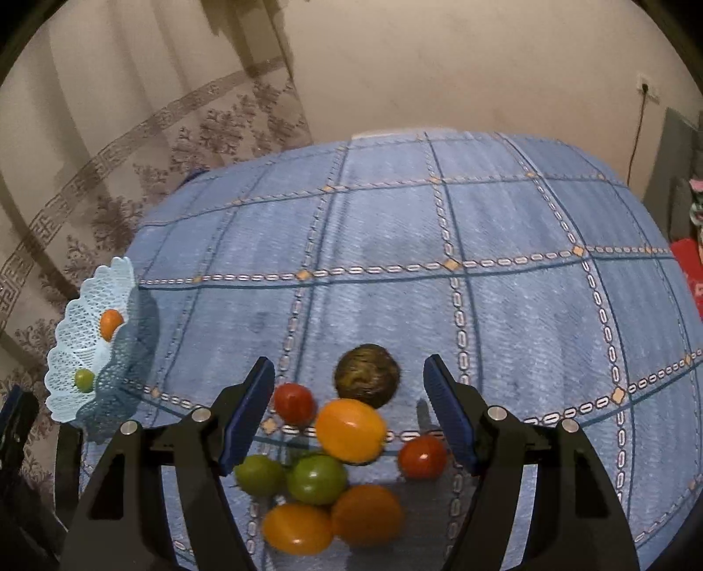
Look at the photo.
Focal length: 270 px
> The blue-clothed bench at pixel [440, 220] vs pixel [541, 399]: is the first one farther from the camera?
yes
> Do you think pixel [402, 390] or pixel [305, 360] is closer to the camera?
Pixel [402, 390].
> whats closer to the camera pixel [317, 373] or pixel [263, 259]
It looks like pixel [317, 373] is nearer.
